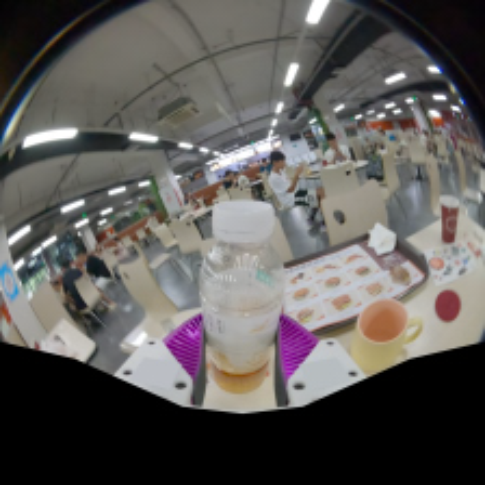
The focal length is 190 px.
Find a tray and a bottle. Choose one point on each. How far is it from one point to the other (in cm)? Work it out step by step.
Tray: pixel (403, 250), depth ≈ 36.9 cm
Bottle: pixel (241, 276), depth ≈ 9.8 cm
Difference in the image plane ≈ 43.8 cm
Depth difference = 36.9 - 9.8 = 27.1 cm
Distance = √(difference in the image plane² + depth difference²) = √(43.8² + 27.1²) = 51.5 cm
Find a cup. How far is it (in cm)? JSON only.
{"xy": [382, 330], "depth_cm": 21.8}
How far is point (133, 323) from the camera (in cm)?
200.8
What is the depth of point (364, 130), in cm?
533.5
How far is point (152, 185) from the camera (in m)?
6.87
